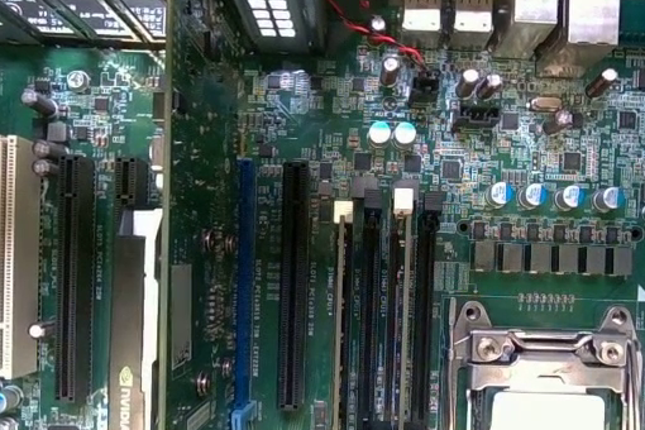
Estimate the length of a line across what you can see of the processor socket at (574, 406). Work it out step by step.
True size ≈ 6.6 cm
Endpoints: (466, 403), (641, 409)
Size in pixels = sqrt((641 - 466)^2 + (409 - 403)^2) = 175 px
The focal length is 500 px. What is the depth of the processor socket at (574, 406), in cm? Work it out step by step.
Distance from the camera = focal length * true size / size in pixels = 500 * 6.6 / 175 = 18.9 cm
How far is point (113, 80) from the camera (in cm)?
18.6
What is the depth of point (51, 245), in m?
0.19
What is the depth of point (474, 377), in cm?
18.4
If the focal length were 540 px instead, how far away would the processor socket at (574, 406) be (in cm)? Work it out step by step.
Distance from the camera = focal length * true size / size in pixels = 540 * 6.6 / 175 = 20.4 cm
